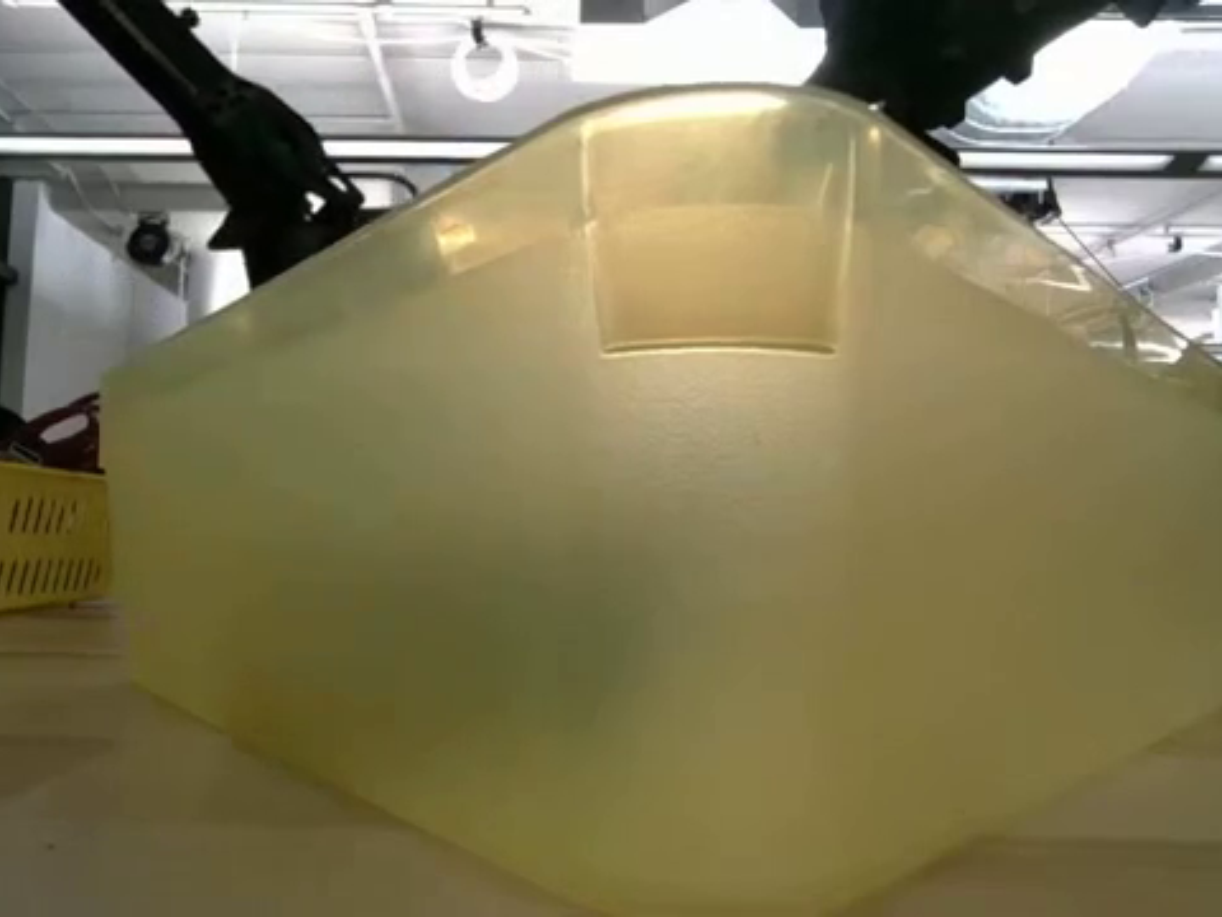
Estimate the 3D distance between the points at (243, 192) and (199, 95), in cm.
6.1
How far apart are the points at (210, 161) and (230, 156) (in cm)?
3.3
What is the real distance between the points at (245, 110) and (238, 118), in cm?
0.7
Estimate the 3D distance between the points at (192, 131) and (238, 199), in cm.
4.8
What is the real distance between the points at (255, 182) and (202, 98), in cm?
5.8
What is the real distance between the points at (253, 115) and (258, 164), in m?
0.030
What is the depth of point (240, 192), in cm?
54.3
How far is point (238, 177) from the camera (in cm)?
53.2
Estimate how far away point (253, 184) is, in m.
0.527
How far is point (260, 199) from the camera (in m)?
0.540
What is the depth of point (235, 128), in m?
0.511
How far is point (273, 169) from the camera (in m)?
0.520
